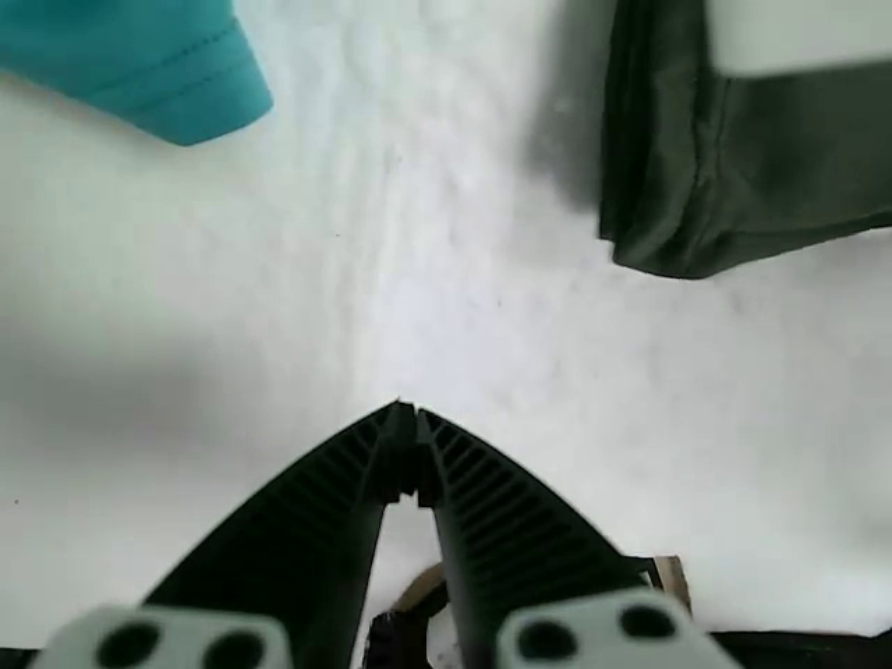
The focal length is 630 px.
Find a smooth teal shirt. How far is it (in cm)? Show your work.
Location: (155, 63)
Edge pixels: (14, 73), (261, 73)
Span in pixels = 261 - 14 = 247 px
Physical span ≈ 5.4 cm
Distance = focal length × physical span / span in pixels = 630 × 5.4 / 247 = 13.8 cm
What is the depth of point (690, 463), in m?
0.234
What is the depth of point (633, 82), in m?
0.159
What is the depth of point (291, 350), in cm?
20.2
